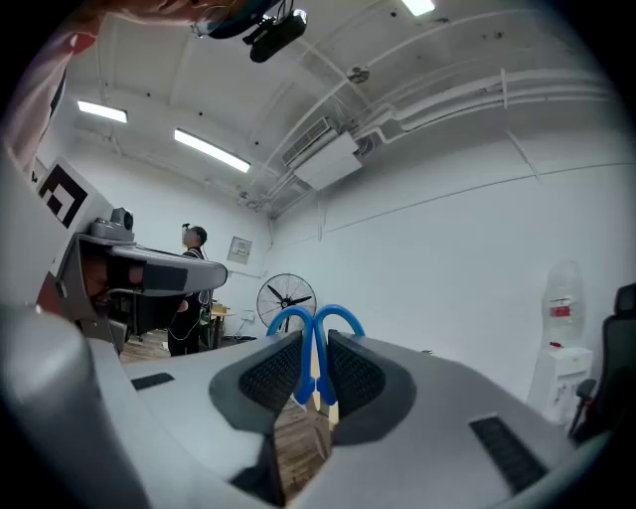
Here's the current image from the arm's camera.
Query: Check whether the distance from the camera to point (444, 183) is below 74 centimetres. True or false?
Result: False
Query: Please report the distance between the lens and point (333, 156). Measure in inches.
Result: 63.7 inches
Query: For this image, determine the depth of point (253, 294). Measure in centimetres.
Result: 297.4 centimetres
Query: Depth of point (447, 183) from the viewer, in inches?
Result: 42.1 inches
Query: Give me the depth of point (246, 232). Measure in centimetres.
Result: 302.8 centimetres
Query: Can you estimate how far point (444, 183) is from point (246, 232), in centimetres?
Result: 335.6 centimetres
